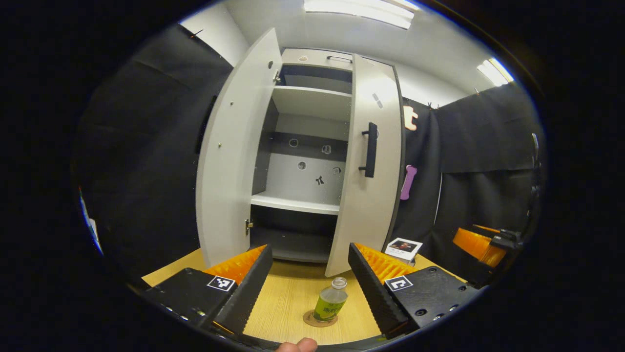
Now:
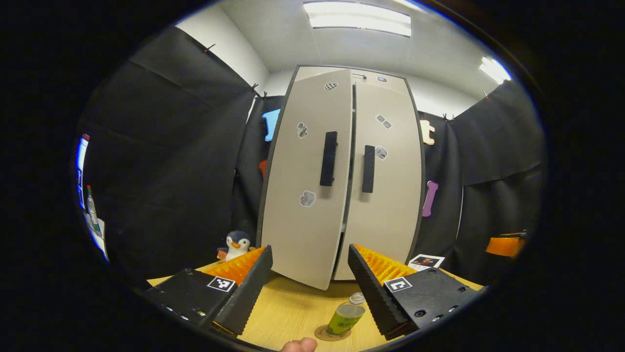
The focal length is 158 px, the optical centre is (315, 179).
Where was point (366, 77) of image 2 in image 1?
[353, 62]
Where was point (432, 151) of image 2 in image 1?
[413, 137]
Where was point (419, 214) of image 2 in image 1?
[397, 197]
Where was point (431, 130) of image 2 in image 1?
[414, 116]
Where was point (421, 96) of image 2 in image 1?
[407, 83]
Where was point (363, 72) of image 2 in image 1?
[350, 56]
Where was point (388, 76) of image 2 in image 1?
[376, 62]
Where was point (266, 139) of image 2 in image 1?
hidden
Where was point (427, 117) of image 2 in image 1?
[412, 103]
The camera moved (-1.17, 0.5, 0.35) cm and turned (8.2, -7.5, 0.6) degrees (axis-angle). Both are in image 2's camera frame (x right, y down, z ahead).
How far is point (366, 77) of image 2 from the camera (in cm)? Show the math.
Same point in image 1: (353, 62)
Lens distortion: too large to triangulate
Depth by eye ≈ 51.3 cm
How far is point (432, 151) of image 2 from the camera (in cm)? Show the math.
Same point in image 1: (413, 137)
Lens distortion: too large to triangulate
Depth by eye ≈ 95.1 cm
